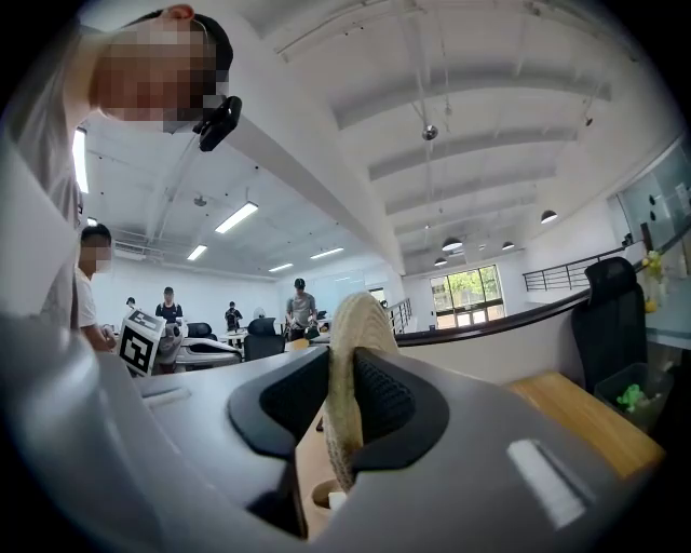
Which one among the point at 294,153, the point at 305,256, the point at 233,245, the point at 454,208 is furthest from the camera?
the point at 305,256

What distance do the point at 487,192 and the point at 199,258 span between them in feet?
29.536

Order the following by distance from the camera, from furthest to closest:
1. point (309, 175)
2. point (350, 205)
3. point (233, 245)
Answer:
1. point (233, 245)
2. point (350, 205)
3. point (309, 175)

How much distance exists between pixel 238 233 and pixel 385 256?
13.880 ft

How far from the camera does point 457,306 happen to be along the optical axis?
545.0cm

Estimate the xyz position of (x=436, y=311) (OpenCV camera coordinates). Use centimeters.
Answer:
(356.9, 157.8, 568.7)

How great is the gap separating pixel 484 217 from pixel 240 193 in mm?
7146

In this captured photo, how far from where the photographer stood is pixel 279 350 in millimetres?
1295

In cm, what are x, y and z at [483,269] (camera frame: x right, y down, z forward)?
(544.5, -4.6, 524.5)

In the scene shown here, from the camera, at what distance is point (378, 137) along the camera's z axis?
2236 millimetres

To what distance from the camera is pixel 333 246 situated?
6.133 meters

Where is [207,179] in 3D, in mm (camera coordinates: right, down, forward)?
(-2517, -1681, 2252)

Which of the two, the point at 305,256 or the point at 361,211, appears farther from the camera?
the point at 305,256

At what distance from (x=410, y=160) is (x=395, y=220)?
220.2cm

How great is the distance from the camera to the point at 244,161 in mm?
2163

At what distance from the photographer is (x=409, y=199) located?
3.961 metres

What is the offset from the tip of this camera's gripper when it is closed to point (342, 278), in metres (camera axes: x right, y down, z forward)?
(-0.038, 0.214, 5.740)

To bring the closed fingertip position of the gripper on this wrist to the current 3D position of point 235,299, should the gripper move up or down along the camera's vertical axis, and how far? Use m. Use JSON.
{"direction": "down", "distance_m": 1.028}

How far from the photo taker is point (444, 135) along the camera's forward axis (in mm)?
2102

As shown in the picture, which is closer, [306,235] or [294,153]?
[294,153]

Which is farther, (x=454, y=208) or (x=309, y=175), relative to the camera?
(x=454, y=208)

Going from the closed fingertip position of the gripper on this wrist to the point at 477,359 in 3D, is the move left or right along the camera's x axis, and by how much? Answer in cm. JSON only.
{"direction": "right", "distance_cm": 56.8}

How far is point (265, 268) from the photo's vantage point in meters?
6.519

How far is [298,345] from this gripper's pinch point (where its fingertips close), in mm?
2145

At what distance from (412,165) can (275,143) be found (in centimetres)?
285.7

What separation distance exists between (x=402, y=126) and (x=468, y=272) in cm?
572.5

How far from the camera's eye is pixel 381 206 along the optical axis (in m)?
4.015
